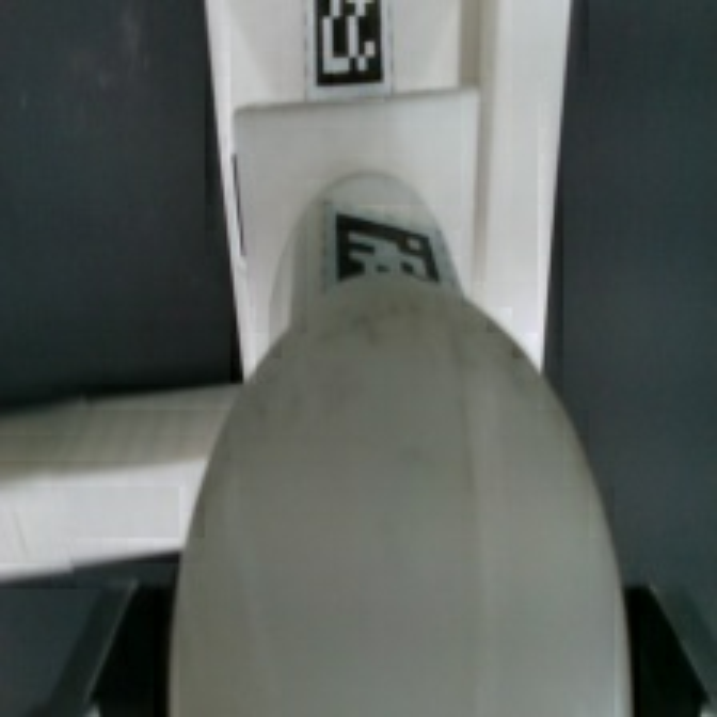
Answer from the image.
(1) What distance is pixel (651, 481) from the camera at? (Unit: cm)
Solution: about 22.2 centimetres
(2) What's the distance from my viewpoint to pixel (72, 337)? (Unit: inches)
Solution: about 7.6 inches
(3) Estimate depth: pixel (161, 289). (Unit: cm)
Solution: about 18.9 centimetres
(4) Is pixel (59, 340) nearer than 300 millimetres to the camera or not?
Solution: yes
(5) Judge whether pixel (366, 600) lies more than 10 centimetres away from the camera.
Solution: no
